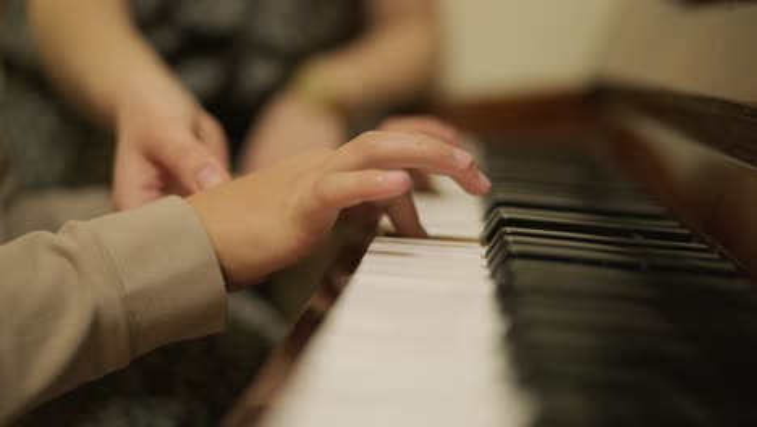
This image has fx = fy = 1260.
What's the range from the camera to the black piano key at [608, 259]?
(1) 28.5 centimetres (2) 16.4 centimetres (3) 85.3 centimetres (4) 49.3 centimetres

4

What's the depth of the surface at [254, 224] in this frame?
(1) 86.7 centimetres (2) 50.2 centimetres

2

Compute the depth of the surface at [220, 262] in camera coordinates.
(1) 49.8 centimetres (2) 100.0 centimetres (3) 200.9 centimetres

1

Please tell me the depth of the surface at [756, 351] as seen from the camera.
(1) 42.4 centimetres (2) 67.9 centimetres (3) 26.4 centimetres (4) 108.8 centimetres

1

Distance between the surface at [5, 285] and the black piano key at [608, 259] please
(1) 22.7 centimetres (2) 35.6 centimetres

1

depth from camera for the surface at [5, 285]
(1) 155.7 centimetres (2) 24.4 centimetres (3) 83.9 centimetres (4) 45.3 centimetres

4

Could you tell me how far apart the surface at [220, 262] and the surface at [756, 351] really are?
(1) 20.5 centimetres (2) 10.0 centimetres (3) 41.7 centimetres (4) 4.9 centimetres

1

